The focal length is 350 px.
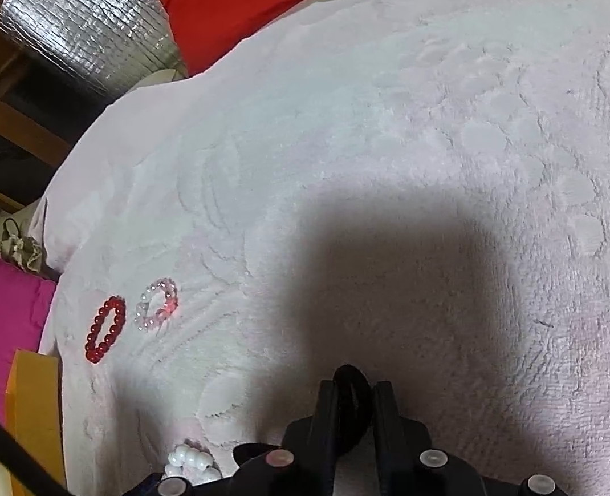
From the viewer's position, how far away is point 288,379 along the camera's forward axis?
0.142 meters

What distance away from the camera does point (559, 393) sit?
0.082 m

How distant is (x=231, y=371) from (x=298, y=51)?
0.882 ft

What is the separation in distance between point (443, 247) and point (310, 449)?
0.295 ft

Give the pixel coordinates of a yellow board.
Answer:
(32, 411)

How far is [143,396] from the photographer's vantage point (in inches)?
7.92

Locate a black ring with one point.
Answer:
(352, 400)

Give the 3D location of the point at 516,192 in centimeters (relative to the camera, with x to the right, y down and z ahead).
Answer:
(8.2, -2.5, 12.1)

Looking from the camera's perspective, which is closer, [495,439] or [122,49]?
[495,439]

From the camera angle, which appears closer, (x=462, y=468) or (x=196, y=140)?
(x=462, y=468)

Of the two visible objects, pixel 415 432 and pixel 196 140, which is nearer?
pixel 415 432

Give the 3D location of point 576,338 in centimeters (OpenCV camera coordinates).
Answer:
(8.8, 2.7, 8.6)

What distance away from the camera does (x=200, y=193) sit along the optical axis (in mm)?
261

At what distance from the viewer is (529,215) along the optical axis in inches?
4.48

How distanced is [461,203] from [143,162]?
0.412m

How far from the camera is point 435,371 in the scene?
4.34 inches

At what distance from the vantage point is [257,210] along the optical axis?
203mm

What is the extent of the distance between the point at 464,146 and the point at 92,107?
1126mm

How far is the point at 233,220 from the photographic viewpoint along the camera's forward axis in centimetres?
21.3
